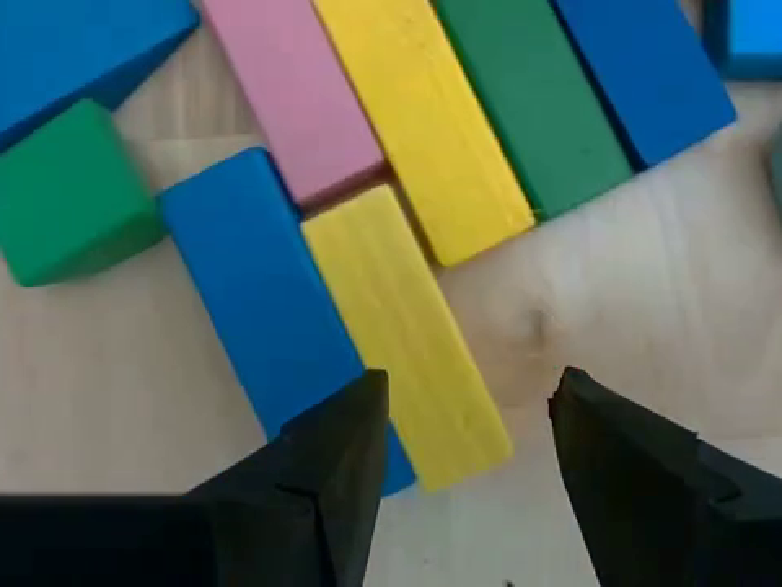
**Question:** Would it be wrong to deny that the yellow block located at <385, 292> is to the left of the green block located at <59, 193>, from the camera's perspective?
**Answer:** no

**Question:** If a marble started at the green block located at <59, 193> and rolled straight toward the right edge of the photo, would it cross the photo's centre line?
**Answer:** yes

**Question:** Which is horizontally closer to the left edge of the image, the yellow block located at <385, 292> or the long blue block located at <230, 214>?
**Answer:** the long blue block

